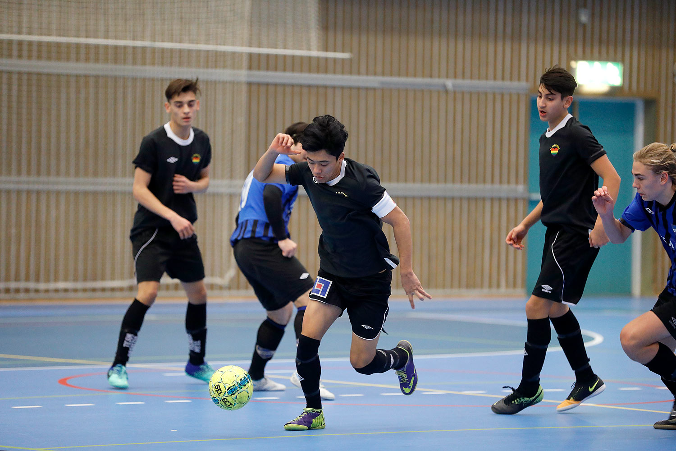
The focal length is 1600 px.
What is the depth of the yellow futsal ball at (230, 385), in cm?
832.8
